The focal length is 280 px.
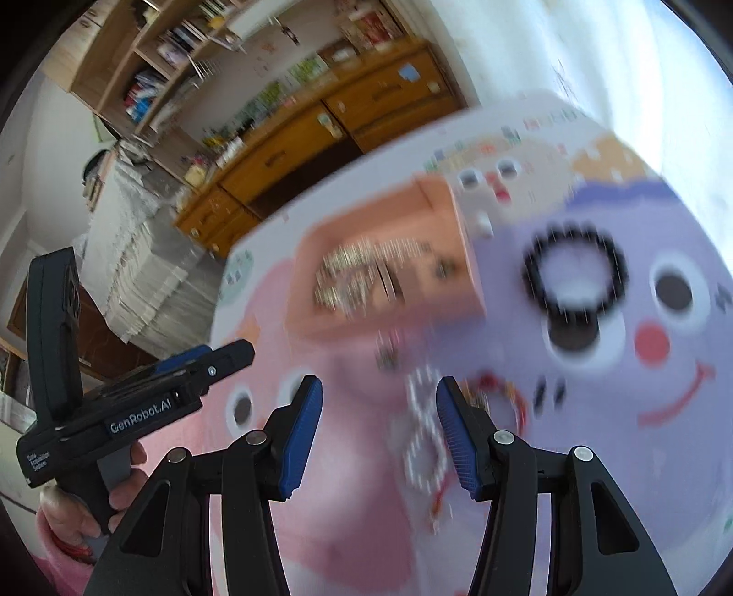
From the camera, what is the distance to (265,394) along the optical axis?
0.979 ft

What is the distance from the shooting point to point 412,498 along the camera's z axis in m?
0.176

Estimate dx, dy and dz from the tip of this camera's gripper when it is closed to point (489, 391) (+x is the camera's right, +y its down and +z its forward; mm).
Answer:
(76, 16, 52)

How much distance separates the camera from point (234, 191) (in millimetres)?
879

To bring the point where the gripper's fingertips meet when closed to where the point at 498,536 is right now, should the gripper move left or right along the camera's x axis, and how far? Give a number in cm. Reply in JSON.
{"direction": "right", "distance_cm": 2.4}

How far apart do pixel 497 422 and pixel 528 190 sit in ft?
0.706

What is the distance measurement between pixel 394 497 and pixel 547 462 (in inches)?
6.12

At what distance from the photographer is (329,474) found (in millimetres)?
218

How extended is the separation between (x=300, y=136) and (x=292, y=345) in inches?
29.10

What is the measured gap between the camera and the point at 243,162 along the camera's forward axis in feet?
2.554

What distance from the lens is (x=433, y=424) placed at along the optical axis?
0.194 metres

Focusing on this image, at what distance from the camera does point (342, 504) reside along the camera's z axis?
0.199 meters

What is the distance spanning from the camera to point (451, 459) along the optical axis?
0.578ft

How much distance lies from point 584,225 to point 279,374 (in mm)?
342

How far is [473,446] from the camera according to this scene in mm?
73

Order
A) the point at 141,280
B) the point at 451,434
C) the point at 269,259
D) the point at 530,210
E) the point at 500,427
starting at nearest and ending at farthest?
the point at 451,434 < the point at 500,427 < the point at 530,210 < the point at 269,259 < the point at 141,280

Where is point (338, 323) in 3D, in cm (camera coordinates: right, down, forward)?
(-3.2, 0.7, 22.6)

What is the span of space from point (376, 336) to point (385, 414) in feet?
0.223

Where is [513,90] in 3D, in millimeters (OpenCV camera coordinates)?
(233, -389, 329)

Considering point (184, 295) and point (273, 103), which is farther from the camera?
point (184, 295)

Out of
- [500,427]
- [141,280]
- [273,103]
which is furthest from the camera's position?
[141,280]

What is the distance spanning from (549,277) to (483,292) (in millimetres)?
57

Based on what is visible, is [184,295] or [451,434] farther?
[184,295]

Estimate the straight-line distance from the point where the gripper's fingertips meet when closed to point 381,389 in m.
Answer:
0.102

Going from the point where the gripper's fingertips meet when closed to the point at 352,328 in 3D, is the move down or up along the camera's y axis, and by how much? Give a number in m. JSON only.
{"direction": "up", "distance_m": 0.025}

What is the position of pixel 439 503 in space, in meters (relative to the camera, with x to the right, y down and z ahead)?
(0.043, 0.134, 0.165)

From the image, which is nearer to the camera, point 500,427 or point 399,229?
point 500,427
